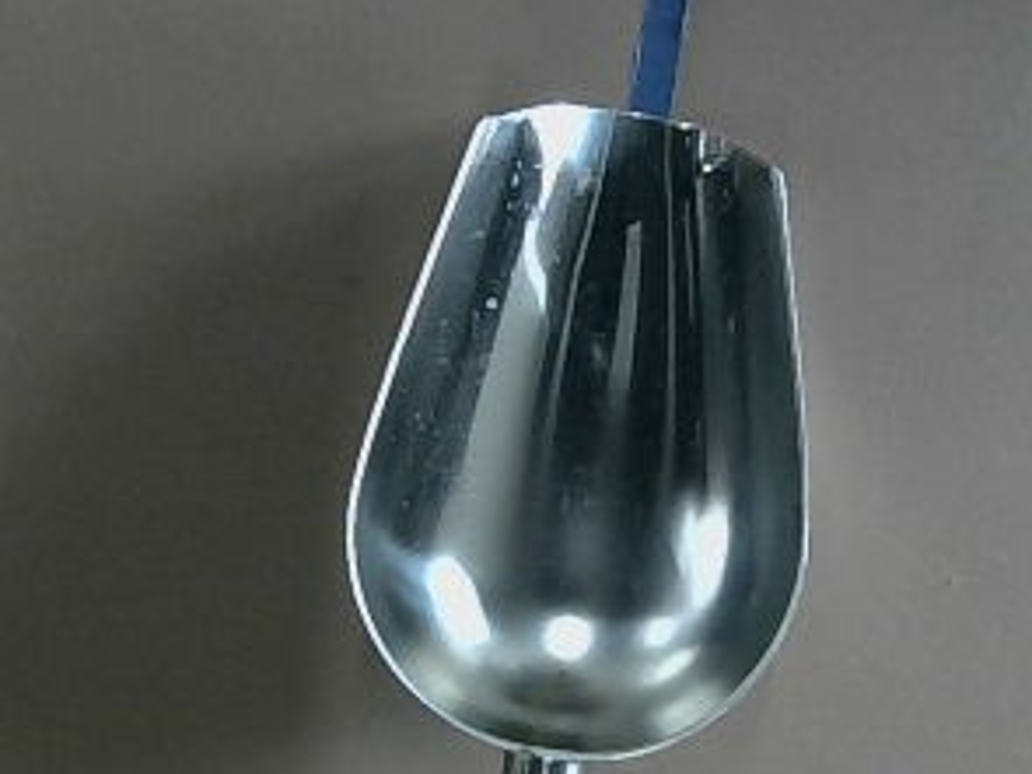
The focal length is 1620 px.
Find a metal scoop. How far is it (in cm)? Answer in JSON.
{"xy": [575, 509], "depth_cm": 35.5}
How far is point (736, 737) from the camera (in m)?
0.389
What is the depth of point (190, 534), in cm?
38.8
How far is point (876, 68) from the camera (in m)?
0.385
